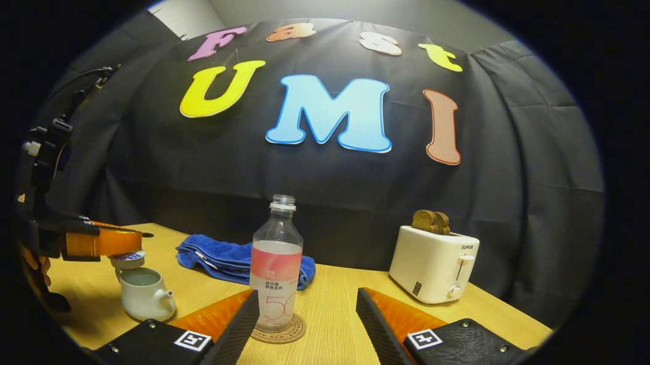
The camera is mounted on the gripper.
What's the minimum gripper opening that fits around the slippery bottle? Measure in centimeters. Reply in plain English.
5 cm
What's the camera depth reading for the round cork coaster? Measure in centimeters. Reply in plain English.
The round cork coaster sits about 21 cm away.
